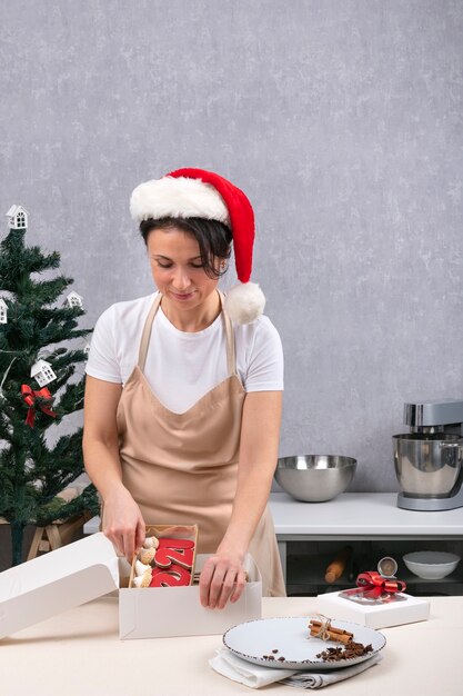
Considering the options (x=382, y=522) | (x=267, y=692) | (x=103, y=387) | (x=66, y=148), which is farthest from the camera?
(x=66, y=148)

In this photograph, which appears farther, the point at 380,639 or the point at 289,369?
the point at 289,369

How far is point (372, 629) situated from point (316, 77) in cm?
227

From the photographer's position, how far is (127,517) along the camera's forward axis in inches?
65.2

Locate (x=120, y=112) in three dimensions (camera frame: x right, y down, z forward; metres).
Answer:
(-0.41, -0.86, 3.26)

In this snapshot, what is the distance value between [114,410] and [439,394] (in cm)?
166

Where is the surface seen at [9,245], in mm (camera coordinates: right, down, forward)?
(-653, -302, 2623)

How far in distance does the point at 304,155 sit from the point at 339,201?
21 centimetres

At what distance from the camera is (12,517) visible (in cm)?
266

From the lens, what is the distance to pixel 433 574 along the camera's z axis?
282 cm

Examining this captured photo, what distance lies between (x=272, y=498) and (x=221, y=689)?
1.88 meters

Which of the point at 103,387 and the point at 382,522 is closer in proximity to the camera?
the point at 103,387

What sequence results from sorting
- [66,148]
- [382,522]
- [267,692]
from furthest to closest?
[66,148]
[382,522]
[267,692]

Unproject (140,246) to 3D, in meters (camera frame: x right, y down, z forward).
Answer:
(-0.34, -0.38, 3.30)

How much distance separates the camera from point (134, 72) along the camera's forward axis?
3.25 m

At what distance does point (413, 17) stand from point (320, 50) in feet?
1.17

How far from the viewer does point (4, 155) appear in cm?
329

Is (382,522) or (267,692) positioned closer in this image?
(267,692)

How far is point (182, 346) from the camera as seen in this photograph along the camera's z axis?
203 cm

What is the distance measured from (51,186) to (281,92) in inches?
35.8

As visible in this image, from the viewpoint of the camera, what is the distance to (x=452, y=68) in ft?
10.6

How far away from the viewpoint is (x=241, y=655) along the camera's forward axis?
1359mm

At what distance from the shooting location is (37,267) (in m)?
2.65
